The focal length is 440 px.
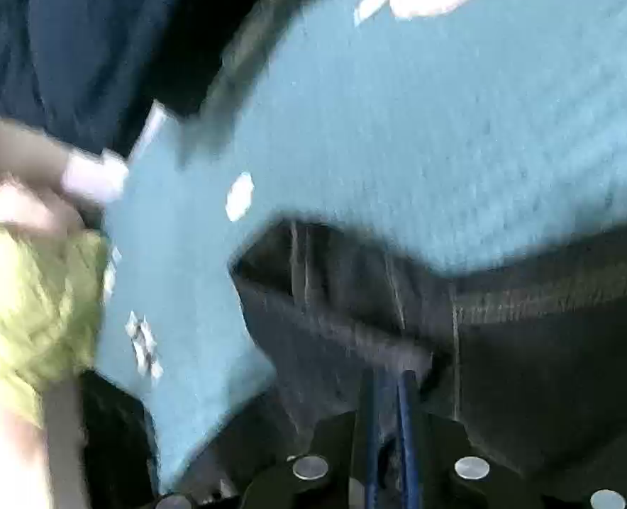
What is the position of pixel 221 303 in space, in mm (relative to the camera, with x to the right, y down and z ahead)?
(-87, 45, 404)

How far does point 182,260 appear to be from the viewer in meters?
0.512

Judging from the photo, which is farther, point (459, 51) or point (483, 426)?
point (459, 51)

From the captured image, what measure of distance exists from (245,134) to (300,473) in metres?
0.429

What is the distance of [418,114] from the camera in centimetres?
26.3

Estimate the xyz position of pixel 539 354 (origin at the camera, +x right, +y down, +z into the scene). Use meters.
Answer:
(0.091, 0.041, 0.157)

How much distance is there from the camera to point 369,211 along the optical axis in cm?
27.3

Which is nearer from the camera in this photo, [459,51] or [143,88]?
[459,51]

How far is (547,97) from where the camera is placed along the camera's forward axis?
19.2cm

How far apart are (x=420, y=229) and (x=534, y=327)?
9.2 cm

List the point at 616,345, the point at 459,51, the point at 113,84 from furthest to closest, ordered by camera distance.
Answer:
the point at 113,84 > the point at 459,51 > the point at 616,345

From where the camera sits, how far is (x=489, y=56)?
9.02 inches

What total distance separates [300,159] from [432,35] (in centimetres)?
14.6

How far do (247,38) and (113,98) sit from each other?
10.49 inches

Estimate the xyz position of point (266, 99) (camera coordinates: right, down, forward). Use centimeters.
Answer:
(-5.4, -16.5, 44.5)

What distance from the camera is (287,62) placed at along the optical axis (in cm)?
43.5

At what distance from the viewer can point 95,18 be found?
309 millimetres

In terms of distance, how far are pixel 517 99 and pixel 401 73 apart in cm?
10.4

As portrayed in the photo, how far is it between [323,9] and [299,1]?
0.074 metres

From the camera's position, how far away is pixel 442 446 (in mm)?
85

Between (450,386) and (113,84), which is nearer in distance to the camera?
(450,386)

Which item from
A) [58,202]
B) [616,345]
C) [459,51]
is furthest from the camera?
[58,202]

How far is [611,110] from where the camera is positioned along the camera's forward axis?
0.535 feet
